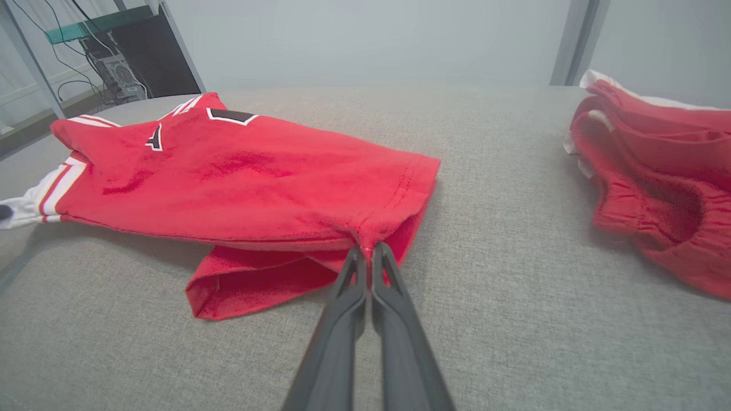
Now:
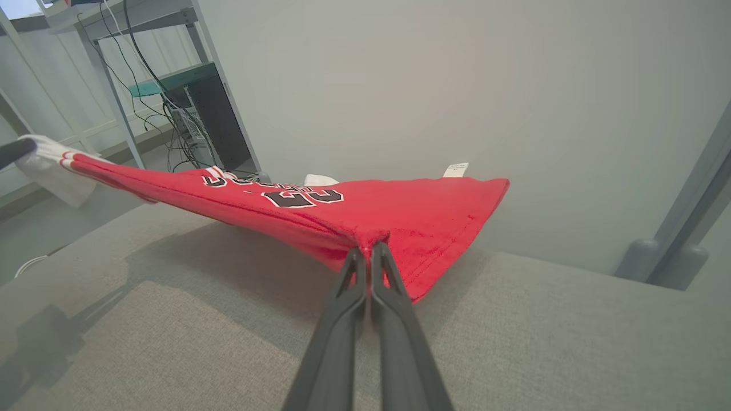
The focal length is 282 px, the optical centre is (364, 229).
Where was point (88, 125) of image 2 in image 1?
out of view
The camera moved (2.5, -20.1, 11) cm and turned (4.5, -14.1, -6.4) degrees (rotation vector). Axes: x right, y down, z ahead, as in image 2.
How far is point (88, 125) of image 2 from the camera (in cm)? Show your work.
Match in image 1: out of view, so can't triangulate
Depth by eye ≈ 190.5 cm
